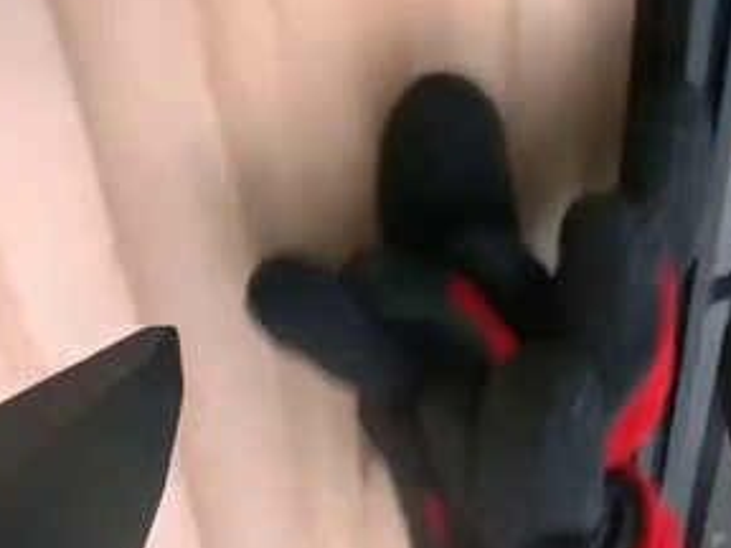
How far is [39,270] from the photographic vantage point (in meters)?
0.17

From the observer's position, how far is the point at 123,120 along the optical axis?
0.16m

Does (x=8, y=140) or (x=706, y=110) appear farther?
(x=706, y=110)

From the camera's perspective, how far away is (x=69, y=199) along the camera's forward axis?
16.5cm

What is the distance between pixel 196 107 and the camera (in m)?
0.17

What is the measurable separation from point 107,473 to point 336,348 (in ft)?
0.32

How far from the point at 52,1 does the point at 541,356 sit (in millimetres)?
113

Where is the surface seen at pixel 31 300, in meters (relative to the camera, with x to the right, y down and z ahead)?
(-0.070, 0.005, 0.174)

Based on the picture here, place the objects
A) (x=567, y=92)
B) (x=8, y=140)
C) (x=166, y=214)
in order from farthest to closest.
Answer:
(x=567, y=92) > (x=166, y=214) > (x=8, y=140)

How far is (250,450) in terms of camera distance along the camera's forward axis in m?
0.22

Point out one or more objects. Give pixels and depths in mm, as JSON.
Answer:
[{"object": "red-and-black gloves", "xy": [511, 394], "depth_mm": 166}, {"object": "black frame rail", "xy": [701, 138], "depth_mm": 192}]

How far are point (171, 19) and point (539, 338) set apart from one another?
0.318ft

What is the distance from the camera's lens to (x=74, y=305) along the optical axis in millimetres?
178

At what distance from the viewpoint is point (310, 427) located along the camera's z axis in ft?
0.74

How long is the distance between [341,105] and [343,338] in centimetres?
5.1

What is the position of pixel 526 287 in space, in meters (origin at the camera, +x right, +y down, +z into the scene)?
(0.035, 0.003, 0.181)

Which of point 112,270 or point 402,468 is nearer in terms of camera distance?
point 112,270

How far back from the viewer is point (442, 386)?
0.592 feet
